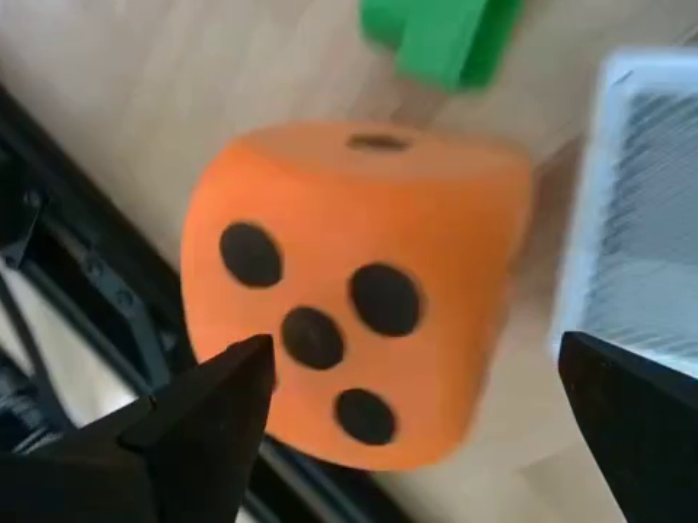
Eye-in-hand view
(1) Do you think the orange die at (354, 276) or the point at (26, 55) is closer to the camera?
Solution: The orange die at (354, 276).
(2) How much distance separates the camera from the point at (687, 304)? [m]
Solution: 0.146m.
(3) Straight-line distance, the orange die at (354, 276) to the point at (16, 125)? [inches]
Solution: 7.3in.
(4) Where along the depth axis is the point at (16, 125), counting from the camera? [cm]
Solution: 20.9cm.
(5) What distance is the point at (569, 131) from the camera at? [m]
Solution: 0.147m.
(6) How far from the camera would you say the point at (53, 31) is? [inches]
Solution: 8.8in.
